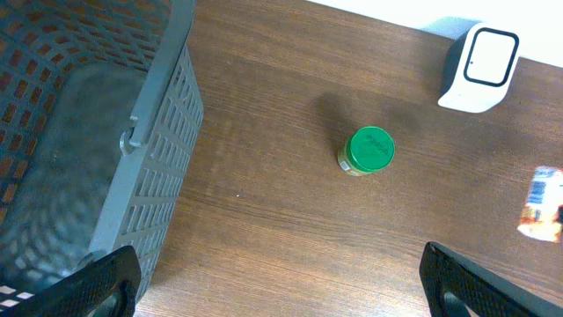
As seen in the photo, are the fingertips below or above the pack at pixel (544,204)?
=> below
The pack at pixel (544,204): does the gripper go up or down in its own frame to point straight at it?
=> down
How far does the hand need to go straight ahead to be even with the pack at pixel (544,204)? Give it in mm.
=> roughly 200 millimetres
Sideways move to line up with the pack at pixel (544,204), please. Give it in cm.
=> 30.3 centimetres to the right
